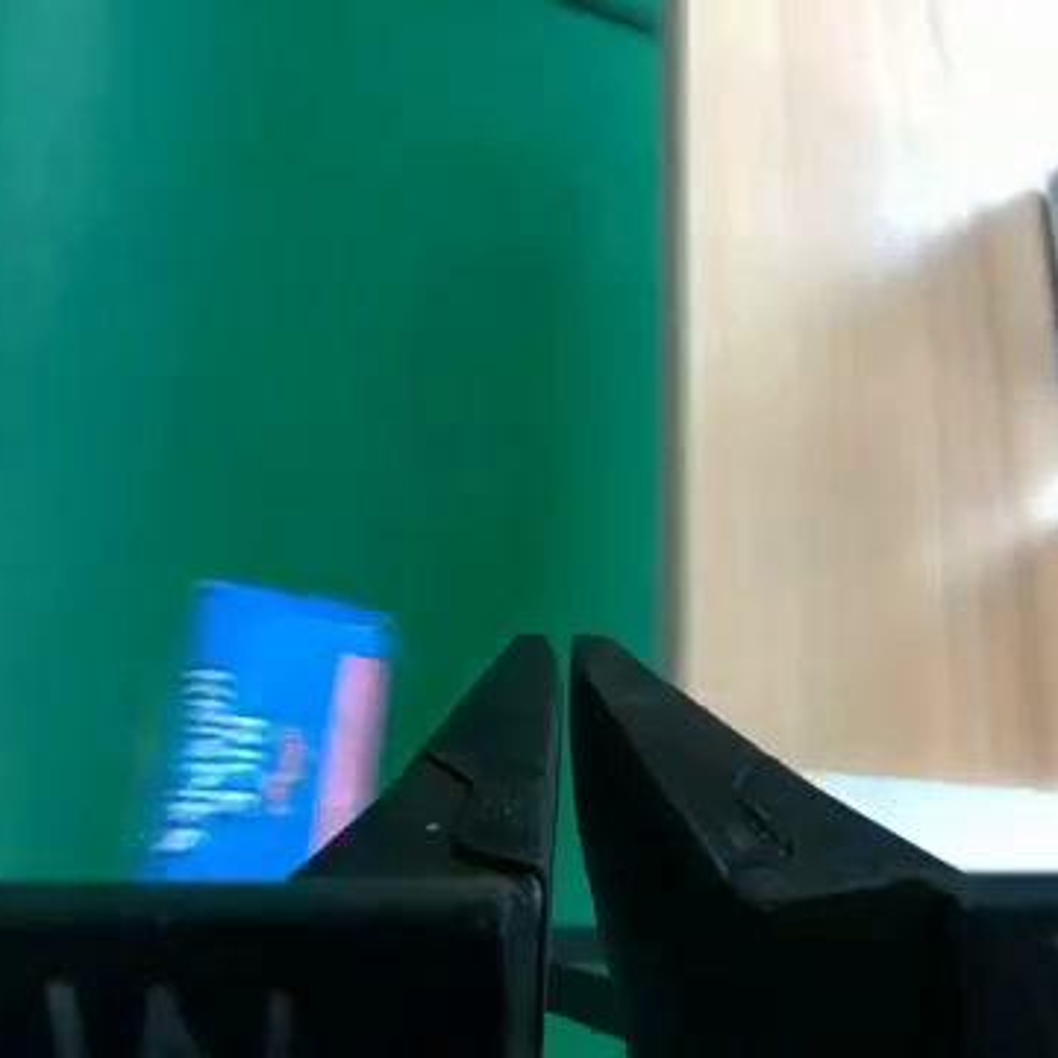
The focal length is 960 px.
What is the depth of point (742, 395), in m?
0.221
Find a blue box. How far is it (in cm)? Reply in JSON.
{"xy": [263, 745], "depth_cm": 18.2}
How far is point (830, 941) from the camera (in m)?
0.044
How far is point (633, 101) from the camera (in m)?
0.436
